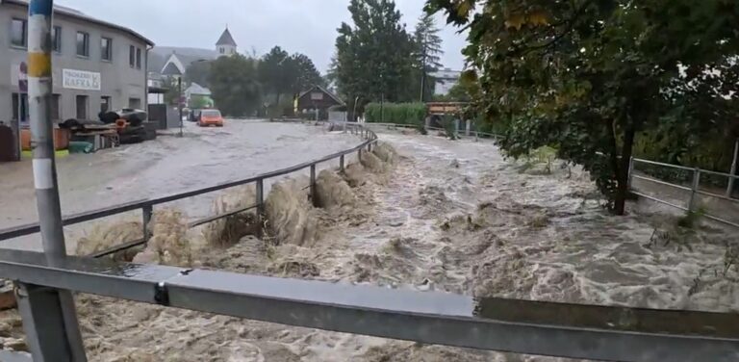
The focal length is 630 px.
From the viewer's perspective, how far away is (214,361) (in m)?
5.38

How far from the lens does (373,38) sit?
255ft

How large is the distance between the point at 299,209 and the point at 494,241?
129 inches

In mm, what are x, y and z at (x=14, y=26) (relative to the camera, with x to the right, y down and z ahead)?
(-15433, -6722, 27422)

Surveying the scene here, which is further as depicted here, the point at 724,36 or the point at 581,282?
the point at 581,282

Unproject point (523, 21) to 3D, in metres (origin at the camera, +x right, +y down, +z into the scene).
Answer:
(1.31, -1.35, 5.34)

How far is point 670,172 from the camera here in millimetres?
14758

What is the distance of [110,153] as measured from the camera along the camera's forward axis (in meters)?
26.4

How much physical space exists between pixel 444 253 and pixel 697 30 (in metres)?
4.79

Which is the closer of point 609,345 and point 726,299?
point 609,345

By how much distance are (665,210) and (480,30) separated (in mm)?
8182

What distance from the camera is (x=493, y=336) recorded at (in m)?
1.64

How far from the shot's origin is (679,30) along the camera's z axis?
6.75 meters

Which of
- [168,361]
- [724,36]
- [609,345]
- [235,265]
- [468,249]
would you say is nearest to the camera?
[609,345]

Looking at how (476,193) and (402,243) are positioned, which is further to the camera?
(476,193)

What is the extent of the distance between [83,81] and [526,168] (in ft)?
76.8

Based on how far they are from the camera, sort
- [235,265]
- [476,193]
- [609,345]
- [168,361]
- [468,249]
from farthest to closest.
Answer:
[476,193], [468,249], [235,265], [168,361], [609,345]

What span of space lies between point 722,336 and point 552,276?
289 inches

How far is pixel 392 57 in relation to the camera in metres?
76.6

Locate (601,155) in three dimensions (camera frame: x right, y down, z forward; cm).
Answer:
(439, -48, 1189)

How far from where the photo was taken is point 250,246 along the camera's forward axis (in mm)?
8656

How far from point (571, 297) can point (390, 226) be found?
14.2 feet

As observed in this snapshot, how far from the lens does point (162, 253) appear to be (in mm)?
6629
